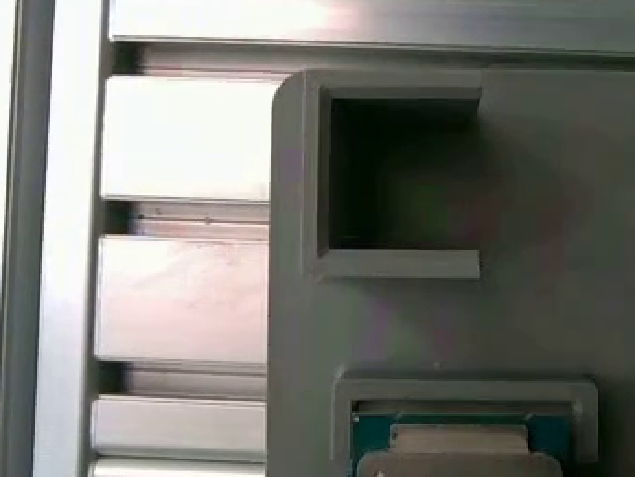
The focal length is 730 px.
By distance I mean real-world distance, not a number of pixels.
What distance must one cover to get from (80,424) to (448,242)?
0.335ft

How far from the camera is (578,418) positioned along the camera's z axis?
153mm

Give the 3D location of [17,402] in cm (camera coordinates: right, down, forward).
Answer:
(-7.4, 4.1, 19.5)

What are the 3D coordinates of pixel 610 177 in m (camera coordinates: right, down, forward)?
(0.069, -0.014, 0.165)

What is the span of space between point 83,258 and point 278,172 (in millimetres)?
55

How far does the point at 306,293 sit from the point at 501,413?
0.053 meters

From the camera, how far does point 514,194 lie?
0.552 feet

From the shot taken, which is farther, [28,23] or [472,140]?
[28,23]

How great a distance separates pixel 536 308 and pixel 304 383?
5.7 cm

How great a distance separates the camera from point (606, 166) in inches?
6.50

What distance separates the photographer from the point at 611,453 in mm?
164

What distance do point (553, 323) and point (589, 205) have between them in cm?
2.9

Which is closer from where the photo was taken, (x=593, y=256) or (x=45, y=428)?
(x=593, y=256)

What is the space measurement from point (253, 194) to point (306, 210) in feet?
0.169

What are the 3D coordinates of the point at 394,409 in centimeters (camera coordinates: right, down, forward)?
(1.7, 3.7, 15.9)

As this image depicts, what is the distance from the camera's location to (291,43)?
0.602 feet

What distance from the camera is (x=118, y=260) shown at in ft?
0.622

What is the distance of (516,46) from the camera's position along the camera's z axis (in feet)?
0.573

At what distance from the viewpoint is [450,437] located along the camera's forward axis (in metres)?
0.152

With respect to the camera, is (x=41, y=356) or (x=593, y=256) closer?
(x=593, y=256)

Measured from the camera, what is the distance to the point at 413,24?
0.586 ft
